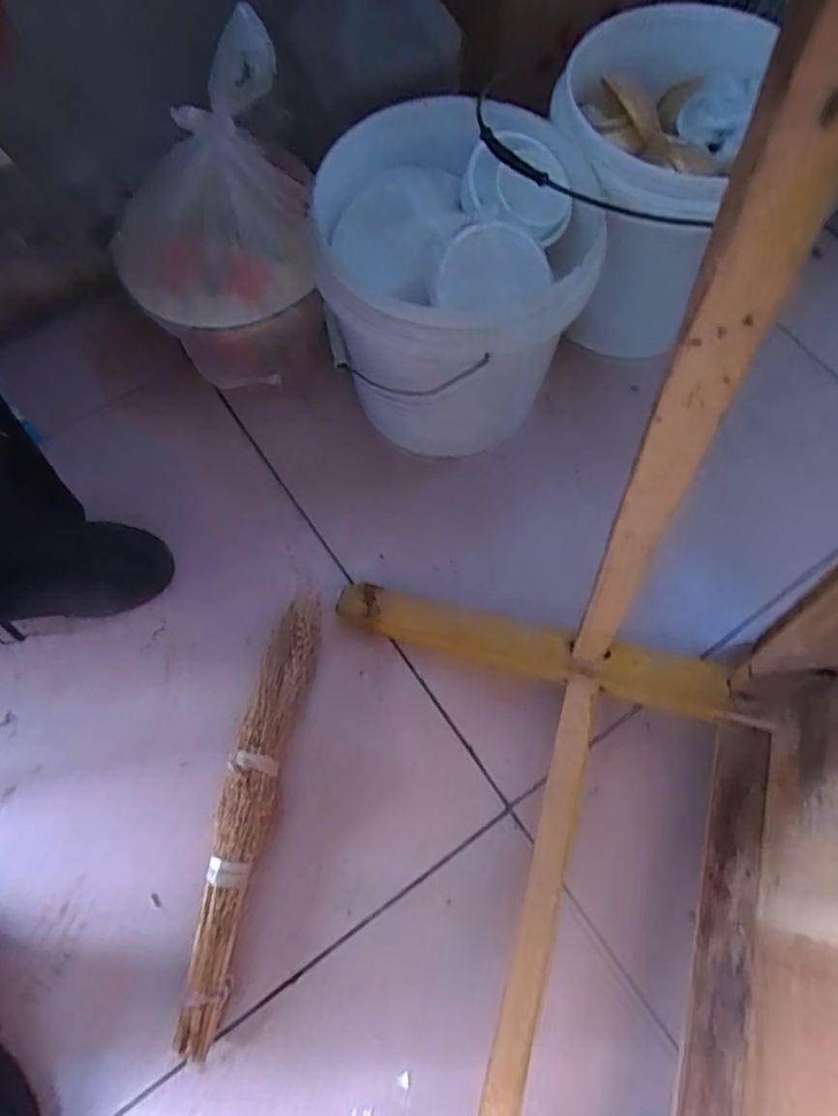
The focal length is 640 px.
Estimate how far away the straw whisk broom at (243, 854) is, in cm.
55.0
